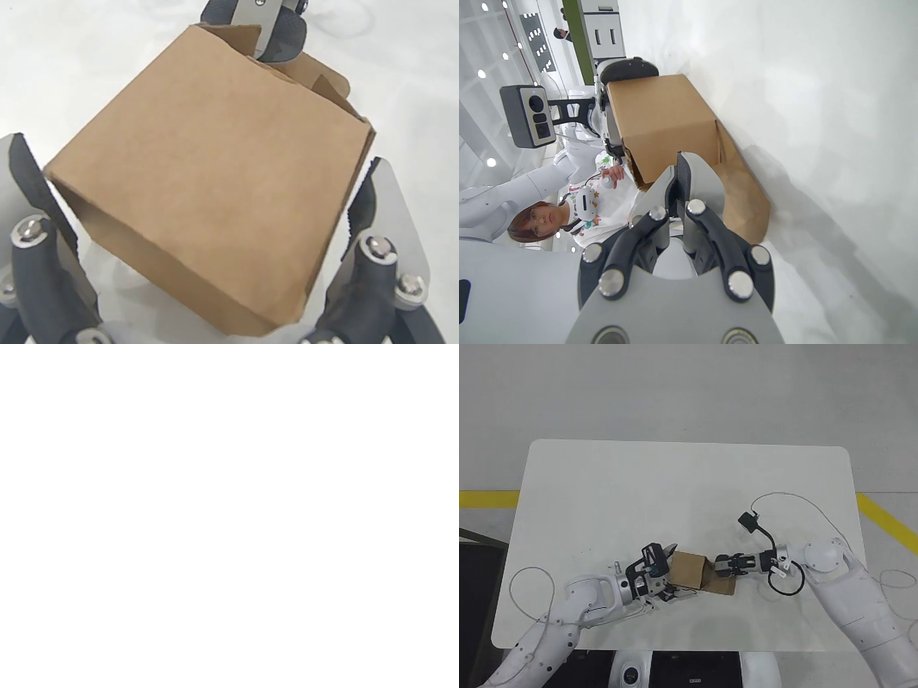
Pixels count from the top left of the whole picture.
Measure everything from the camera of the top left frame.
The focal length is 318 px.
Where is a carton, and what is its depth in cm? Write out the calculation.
Position in the image: (215, 161)
Edge pixels: (121, 90), (331, 240)
Size in pixels = √((331 - 121)² + (240 - 90)²) = 258 px
Physical size ≈ 8.4 cm
Distance from the camera = focal length × physical size / size in pixels = 318 × 8.4 / 258 = 10.4 cm
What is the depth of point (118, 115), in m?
0.10
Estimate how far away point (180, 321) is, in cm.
14.5
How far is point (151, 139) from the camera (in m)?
0.10
